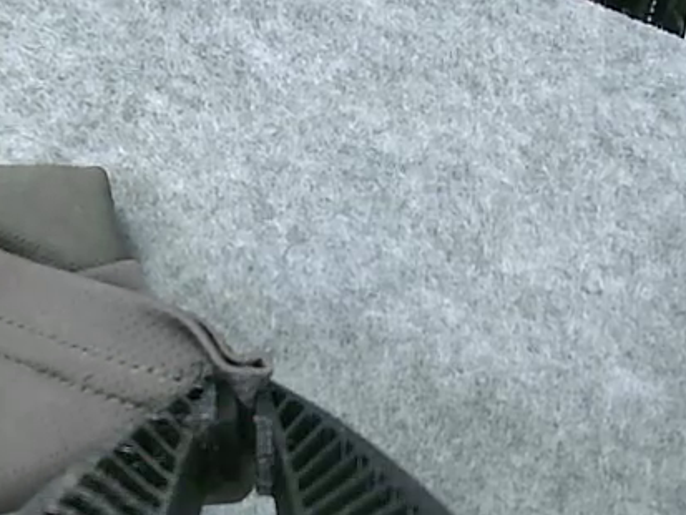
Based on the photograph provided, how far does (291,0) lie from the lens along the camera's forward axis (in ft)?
0.73

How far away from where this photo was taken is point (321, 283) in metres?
0.20

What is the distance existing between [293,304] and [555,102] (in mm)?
95

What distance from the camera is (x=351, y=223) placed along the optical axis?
7.99 inches

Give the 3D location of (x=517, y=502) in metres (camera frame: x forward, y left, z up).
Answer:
(0.182, -0.042, -0.059)

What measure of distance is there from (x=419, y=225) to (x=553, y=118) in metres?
0.05

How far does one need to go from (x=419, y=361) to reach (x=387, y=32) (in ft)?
0.32

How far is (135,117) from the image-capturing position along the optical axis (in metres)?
0.21

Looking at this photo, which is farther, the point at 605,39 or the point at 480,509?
the point at 605,39

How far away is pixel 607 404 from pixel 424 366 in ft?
0.15

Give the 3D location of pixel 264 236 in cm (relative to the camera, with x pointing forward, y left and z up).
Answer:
(20.0, 2.1, 0.6)

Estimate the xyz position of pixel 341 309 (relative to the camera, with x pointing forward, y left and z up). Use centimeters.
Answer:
(19.5, 0.0, -1.4)

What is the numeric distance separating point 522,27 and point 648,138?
4.8 cm

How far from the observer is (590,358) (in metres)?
0.20

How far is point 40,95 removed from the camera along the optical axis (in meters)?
0.21

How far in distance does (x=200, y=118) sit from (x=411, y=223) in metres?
0.07

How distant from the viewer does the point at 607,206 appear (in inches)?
8.33

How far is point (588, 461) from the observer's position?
0.19 m

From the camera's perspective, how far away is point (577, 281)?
20.3 cm
